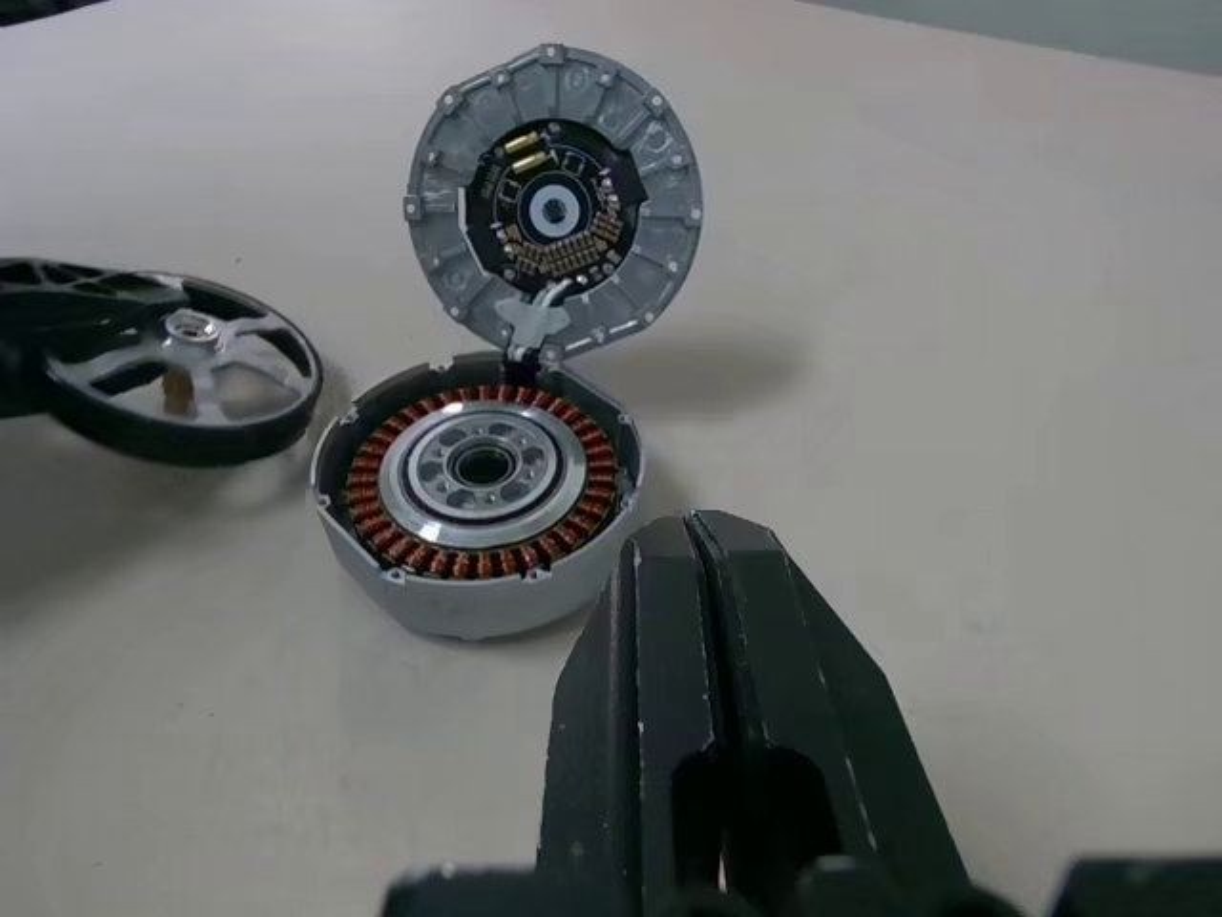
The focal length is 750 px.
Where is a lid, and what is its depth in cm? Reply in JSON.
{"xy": [554, 201], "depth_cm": 23.1}
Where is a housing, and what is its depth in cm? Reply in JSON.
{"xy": [478, 478], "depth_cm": 21.1}
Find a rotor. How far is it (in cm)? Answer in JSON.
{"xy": [184, 365], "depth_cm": 23.3}
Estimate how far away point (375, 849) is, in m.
0.16
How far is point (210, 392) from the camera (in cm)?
23.5
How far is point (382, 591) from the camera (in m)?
0.19
